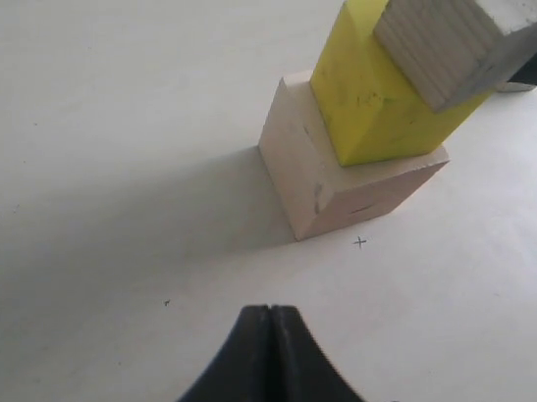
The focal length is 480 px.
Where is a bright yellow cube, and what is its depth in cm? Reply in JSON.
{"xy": [379, 120], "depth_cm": 22.7}
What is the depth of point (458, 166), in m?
0.385
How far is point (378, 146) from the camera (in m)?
0.252
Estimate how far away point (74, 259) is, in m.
0.296
